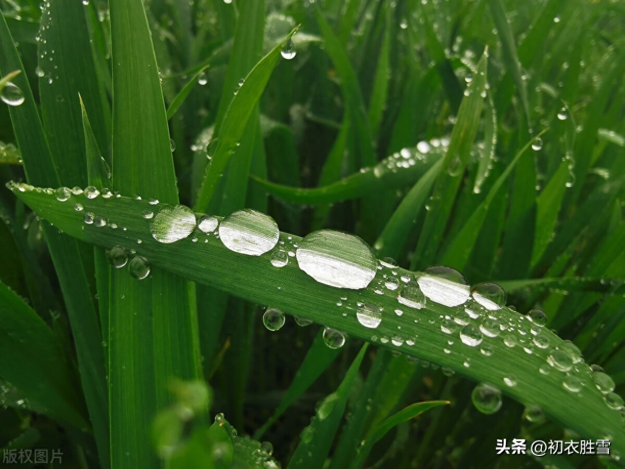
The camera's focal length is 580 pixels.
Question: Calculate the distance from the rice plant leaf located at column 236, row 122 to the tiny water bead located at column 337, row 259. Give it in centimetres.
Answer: 2.1 cm

